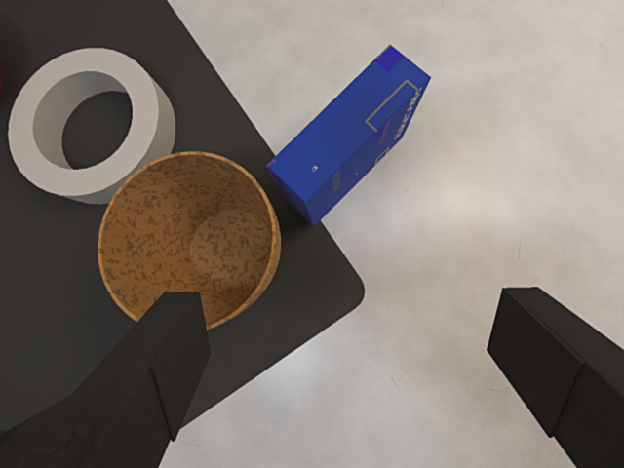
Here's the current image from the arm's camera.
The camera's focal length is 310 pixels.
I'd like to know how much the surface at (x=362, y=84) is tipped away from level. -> 0 degrees
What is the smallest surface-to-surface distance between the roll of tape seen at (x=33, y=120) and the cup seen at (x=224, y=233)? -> 45 millimetres
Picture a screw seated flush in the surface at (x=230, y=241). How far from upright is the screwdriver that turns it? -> 0 degrees
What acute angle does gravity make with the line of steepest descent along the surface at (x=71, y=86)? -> 0 degrees
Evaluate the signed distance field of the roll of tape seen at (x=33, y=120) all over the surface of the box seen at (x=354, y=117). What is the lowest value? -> 99 millimetres
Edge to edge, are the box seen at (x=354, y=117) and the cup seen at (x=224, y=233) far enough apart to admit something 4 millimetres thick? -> Yes
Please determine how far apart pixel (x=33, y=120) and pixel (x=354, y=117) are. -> 236 millimetres
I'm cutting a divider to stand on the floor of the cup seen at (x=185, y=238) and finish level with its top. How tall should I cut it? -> 69 millimetres
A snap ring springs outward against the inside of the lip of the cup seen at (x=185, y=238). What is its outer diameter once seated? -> 88 millimetres
